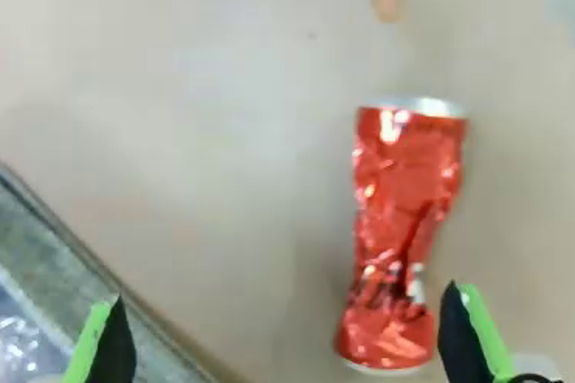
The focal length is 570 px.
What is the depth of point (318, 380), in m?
0.30
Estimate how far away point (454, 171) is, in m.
0.24
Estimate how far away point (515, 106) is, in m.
0.28
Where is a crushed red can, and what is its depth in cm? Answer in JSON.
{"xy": [411, 138], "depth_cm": 23.9}
